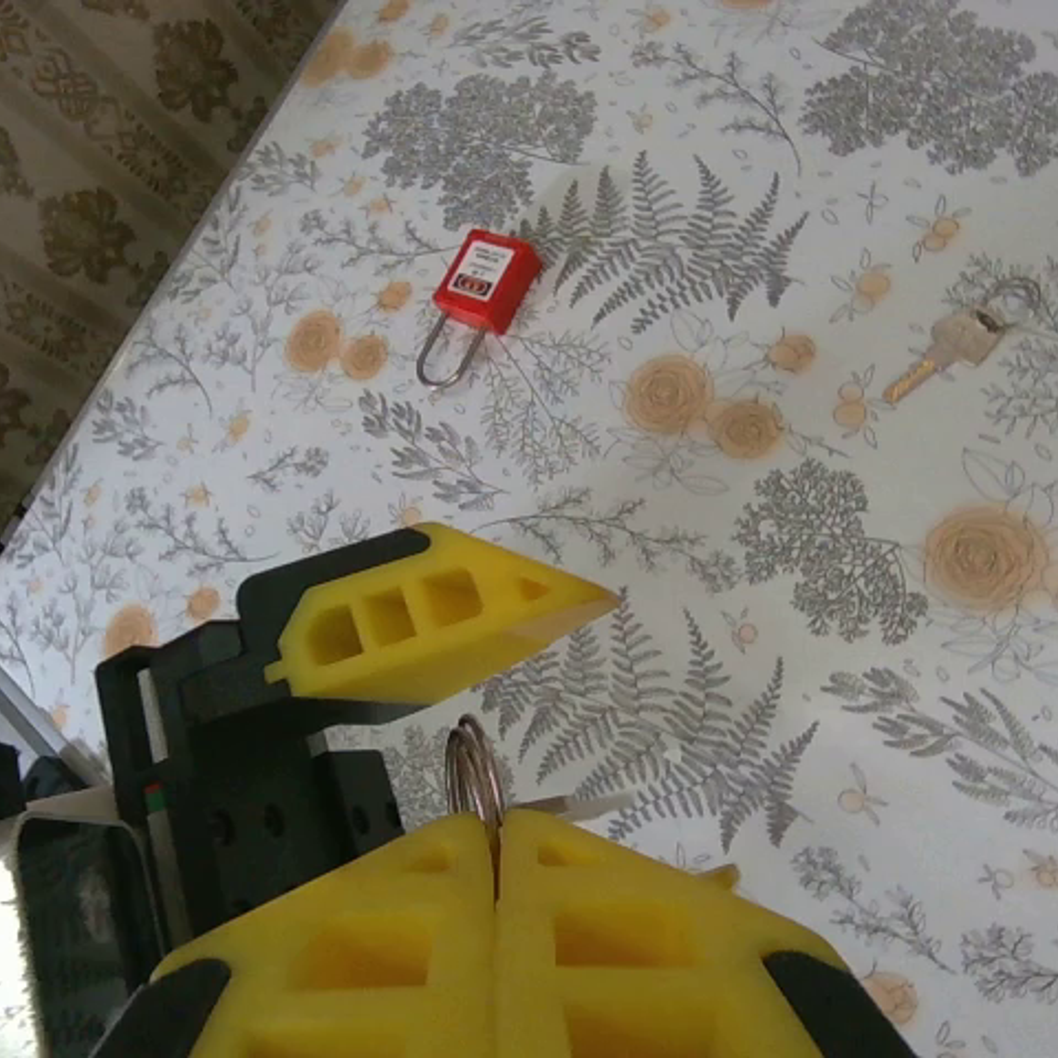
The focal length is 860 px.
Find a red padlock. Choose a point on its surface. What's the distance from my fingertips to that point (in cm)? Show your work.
Where the fingertips would meet: at (493, 856), depth ≈ 9.3 cm
Red padlock: at (483, 287), depth ≈ 43.6 cm
Forward = object depth - fingertip depth = 43.6 - 9.3 = 34.3 cm
Right of the fingertips ≈ -0.1 cm
Down from the fingertips ≈ -15.7 cm
Total distance = √(forward² + right² + down²) = √(34.3² + (-0.1)² + (-15.7)²) = 37.7 cm
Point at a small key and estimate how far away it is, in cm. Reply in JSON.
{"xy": [964, 336], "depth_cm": 34.7}
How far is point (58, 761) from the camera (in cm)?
48.8
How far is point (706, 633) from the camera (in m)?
0.359
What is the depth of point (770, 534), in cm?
36.0
